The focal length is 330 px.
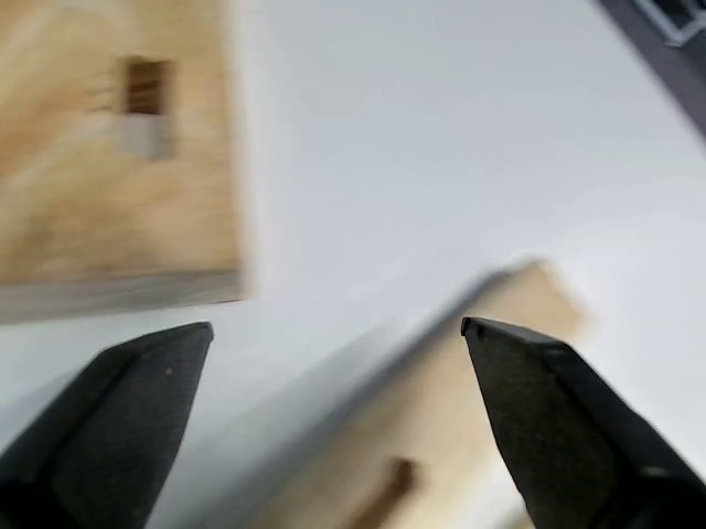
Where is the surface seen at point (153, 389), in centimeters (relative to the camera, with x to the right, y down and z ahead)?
(-4.2, 2.1, 7.2)

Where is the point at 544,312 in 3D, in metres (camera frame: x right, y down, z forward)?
(0.082, 0.009, 0.142)

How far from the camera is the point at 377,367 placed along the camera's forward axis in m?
0.133

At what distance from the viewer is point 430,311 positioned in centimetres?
14.7

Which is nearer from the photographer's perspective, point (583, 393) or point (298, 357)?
point (583, 393)

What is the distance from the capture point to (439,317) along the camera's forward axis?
0.148 m

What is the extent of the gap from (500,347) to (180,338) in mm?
79

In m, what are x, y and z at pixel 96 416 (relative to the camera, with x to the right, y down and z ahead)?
(-0.043, 0.021, 0.057)

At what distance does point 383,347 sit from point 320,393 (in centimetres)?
3.1

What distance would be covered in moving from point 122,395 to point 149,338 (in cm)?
1.6

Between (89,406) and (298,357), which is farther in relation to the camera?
(298,357)

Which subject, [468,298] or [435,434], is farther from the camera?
[468,298]

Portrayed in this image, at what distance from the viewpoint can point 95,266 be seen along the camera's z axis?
3.33 inches

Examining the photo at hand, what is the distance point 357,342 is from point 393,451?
0.042 metres

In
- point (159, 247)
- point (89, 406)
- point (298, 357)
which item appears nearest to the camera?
point (89, 406)

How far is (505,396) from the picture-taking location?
80 millimetres

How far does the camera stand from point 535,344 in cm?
7.1

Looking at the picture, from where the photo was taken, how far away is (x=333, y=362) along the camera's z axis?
128mm

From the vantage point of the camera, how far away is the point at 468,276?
0.519ft

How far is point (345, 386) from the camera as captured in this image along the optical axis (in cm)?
12.7

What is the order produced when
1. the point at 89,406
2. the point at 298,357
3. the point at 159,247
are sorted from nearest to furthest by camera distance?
the point at 89,406 < the point at 159,247 < the point at 298,357

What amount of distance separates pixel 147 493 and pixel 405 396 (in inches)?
3.03

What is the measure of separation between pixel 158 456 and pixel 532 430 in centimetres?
8.0
